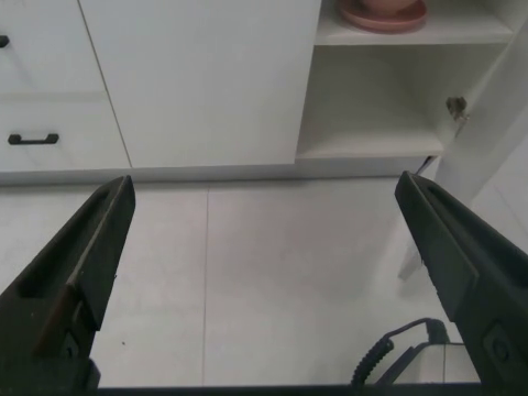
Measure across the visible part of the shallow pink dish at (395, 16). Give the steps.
Physical size ≈ 15.2 cm
Endpoints: (342, 16), (426, 16)
Size in pixels = 426 - 342 = 84 px
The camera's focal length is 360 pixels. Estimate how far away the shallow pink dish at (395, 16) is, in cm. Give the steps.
Depth = focal length · physical size / size in pixels = 360 · 15.2 / 84 = 65.1 cm
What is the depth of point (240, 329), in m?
0.729
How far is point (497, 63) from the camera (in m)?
0.694
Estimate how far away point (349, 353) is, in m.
0.701
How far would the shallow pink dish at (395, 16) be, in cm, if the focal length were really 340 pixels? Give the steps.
Depth = focal length · physical size / size in pixels = 340 · 15.2 / 84 = 61.5 cm
